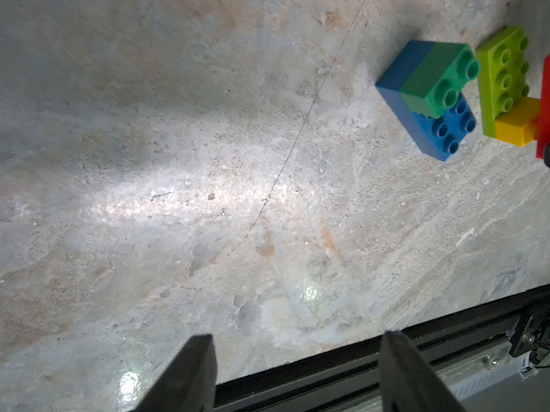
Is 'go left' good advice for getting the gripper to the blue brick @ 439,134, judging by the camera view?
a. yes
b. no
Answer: b
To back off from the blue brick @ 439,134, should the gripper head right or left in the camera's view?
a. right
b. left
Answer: b
